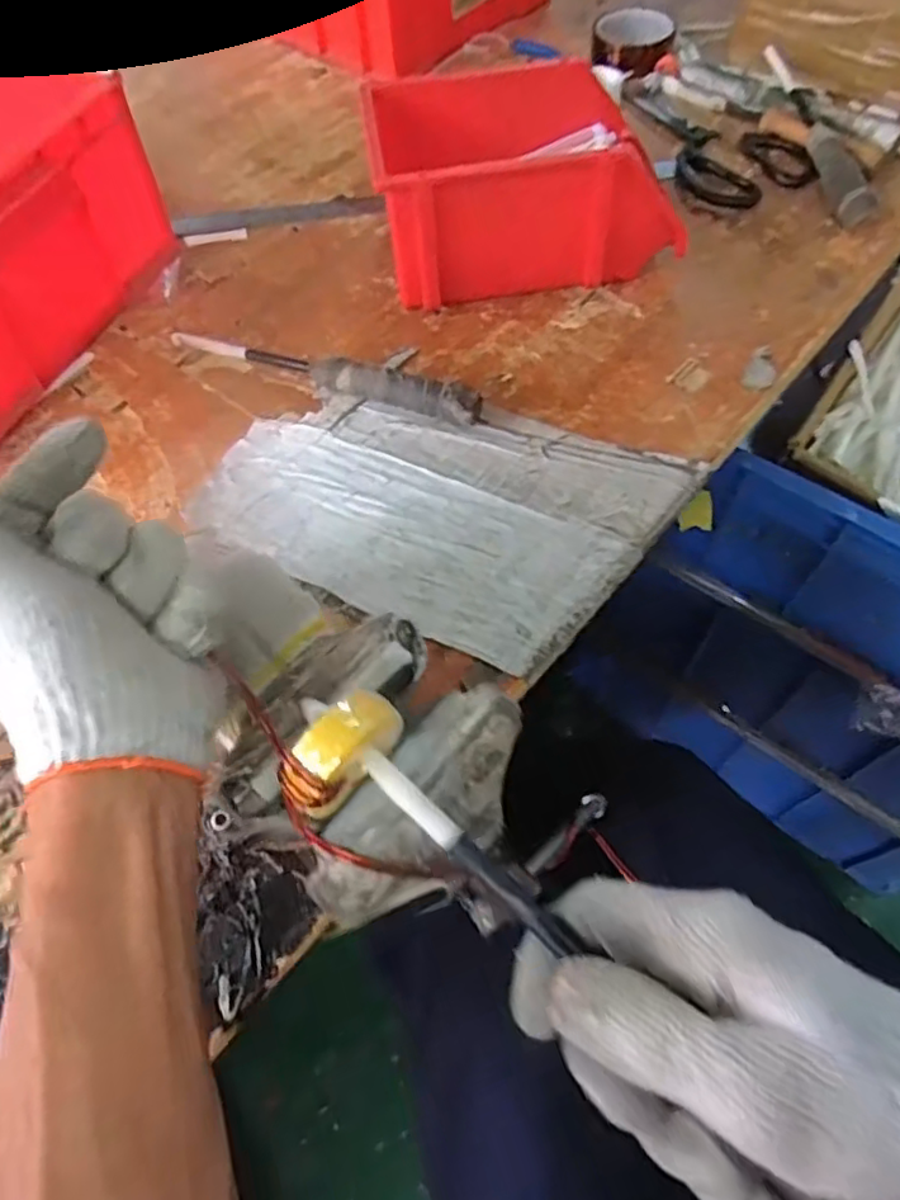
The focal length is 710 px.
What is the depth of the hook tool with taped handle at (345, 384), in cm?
55.5
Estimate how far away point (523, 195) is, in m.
0.55
